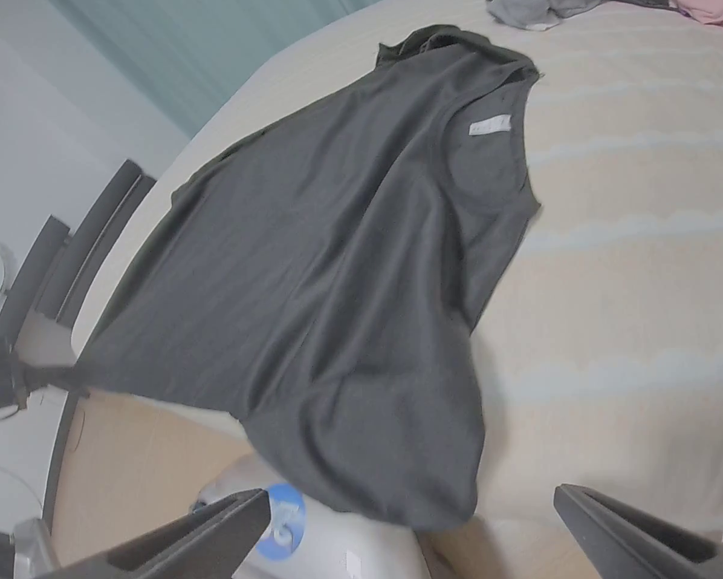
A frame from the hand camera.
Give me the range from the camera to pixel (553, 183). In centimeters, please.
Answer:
Approximately 16.6 centimeters.
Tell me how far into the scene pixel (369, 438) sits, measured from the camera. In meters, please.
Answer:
That's 0.141 meters.
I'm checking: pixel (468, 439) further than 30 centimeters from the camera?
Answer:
no
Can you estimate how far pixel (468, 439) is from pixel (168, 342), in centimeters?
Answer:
approx 31.7 centimeters
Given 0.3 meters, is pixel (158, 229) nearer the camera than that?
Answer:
no
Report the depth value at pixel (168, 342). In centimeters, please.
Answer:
Approximately 30.9 centimeters.
